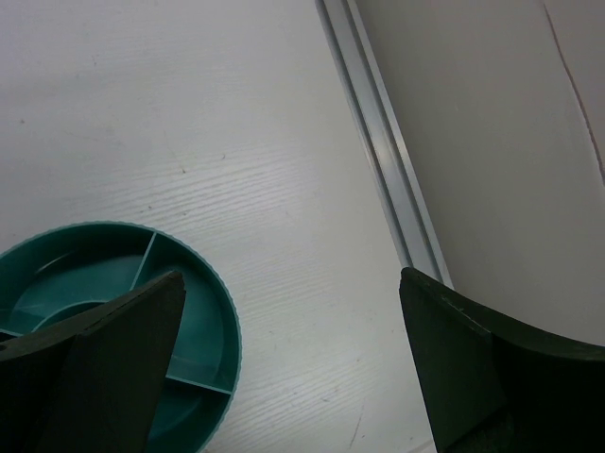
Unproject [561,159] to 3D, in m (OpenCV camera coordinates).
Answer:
(0.202, -0.055, 0.290)

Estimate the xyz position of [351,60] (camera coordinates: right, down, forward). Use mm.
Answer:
(51, -185, 408)

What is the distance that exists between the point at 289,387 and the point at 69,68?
323 mm

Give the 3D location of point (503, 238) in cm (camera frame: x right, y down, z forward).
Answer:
(19.1, 0.9, 35.6)

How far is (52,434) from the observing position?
0.072 meters

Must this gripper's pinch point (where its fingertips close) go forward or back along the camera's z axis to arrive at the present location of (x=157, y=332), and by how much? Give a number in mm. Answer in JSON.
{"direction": "back", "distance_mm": 28}

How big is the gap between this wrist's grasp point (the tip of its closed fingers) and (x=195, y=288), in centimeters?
14.8

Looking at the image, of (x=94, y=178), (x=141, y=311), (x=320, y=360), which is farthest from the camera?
(x=320, y=360)

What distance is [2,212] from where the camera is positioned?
27.2 cm

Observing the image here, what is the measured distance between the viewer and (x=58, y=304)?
0.816 feet

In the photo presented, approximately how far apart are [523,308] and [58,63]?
466mm

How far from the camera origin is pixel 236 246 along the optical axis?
32.4 cm

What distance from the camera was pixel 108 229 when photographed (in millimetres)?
221

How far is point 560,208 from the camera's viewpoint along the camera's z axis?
0.301 m

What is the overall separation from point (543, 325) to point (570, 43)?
0.780ft

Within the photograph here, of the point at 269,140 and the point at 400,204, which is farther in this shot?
the point at 400,204

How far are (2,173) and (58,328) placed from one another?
0.850 ft

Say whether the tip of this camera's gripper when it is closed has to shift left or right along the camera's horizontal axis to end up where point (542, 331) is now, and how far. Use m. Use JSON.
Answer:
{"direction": "right", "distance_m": 0.059}

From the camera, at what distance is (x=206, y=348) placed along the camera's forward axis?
27.2 cm

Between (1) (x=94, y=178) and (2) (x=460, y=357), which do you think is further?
(1) (x=94, y=178)

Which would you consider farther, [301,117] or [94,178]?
[301,117]

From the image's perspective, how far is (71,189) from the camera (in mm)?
289

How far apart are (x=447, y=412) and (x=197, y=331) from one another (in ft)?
0.687

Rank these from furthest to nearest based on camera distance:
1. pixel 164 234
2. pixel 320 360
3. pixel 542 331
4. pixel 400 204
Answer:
pixel 400 204
pixel 320 360
pixel 164 234
pixel 542 331

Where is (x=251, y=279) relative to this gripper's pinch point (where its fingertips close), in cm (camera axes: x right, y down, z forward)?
(-4.0, 2.5, 17.4)

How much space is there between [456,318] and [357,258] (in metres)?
0.265

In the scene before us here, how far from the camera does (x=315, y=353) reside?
1.084 feet
